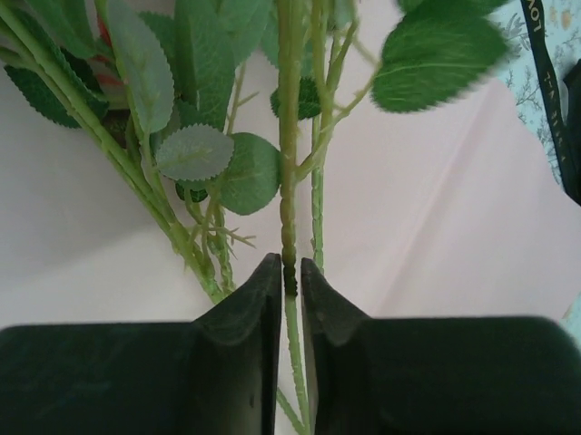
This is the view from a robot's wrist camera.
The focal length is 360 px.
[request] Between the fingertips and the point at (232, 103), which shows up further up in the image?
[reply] the point at (232, 103)
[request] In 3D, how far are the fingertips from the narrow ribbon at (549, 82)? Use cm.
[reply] 34.5
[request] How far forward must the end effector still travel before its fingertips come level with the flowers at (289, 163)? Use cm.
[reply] 1.7
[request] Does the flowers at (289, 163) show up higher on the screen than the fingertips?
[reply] yes
